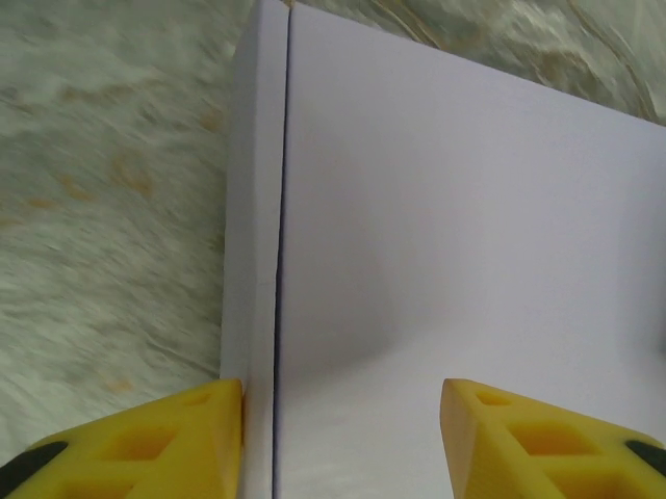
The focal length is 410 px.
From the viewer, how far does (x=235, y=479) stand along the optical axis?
0.09 m

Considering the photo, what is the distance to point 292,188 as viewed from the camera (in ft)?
0.32

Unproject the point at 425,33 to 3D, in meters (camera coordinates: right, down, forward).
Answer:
(0.039, -0.096, 0.180)

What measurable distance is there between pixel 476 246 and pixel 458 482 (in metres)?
0.06

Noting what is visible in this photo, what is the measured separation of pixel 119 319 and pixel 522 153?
0.15 meters

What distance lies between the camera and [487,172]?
12.4cm

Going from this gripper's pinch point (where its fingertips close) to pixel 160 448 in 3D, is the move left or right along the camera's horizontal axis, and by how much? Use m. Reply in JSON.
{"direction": "left", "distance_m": 0.032}

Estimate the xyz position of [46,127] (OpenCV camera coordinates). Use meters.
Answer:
(-0.097, -0.041, 0.134)

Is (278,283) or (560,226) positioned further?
(560,226)

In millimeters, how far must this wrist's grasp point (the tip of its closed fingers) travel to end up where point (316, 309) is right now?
22

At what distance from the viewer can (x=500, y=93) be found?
5.06 inches

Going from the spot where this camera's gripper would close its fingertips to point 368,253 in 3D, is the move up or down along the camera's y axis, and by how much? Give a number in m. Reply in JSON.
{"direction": "up", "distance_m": 0.034}

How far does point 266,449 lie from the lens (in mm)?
90

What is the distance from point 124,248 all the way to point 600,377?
0.17 m

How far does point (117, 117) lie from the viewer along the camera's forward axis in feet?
0.46

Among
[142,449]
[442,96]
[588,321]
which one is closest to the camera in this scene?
[142,449]

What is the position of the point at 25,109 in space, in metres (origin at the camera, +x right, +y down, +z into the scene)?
(-0.102, -0.046, 0.132)

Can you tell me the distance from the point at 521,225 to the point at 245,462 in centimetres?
10.4

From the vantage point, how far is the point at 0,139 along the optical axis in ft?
0.43

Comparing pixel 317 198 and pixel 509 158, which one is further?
pixel 509 158

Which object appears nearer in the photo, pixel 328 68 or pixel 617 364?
pixel 328 68

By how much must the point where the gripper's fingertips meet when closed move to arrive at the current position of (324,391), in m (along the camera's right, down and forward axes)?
(-0.005, -0.001, 0.005)

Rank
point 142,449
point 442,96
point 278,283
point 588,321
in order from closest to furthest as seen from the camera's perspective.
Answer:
point 142,449 → point 278,283 → point 442,96 → point 588,321

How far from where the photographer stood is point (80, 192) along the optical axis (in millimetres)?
138

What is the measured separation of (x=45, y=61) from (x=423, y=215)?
0.435ft

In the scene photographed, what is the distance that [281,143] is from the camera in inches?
3.80

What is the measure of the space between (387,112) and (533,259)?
0.07m
